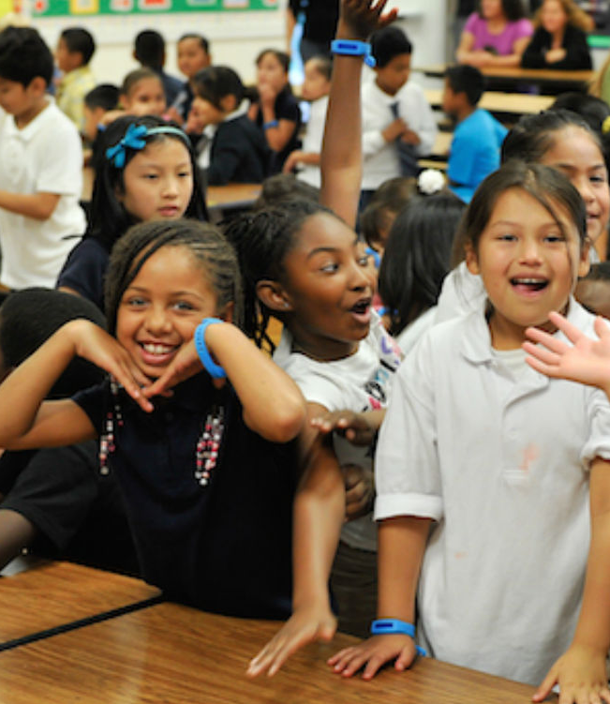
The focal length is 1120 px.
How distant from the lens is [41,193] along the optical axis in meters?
3.94

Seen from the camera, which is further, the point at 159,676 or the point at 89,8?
the point at 89,8

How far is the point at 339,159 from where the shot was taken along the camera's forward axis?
2094 millimetres

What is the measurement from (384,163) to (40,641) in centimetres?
438

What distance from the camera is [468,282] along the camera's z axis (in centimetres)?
188

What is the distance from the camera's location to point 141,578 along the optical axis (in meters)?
1.76

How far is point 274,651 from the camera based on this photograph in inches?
51.8

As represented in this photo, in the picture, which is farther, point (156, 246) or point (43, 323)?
point (43, 323)

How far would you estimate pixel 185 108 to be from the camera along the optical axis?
7.29m

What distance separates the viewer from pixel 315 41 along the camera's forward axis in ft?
22.8

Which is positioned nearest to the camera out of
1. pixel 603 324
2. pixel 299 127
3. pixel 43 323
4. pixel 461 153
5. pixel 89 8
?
pixel 603 324

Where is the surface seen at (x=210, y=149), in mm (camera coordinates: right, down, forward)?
(-509, -1088, 5999)

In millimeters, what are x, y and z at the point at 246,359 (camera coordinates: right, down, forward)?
(-74, 10, 1428)

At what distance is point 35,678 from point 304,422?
0.47 metres

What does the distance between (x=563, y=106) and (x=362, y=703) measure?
221 centimetres

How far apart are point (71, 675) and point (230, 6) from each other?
931 centimetres

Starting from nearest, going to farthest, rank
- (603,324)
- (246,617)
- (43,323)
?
(603,324)
(246,617)
(43,323)

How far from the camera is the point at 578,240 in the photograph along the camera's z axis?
1524mm

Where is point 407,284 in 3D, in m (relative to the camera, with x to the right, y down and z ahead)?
(0.22, -0.14, 2.39)

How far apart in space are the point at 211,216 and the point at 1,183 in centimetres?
112

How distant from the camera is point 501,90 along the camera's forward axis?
8356 mm

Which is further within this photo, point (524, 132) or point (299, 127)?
point (299, 127)

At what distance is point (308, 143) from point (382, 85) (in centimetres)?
50
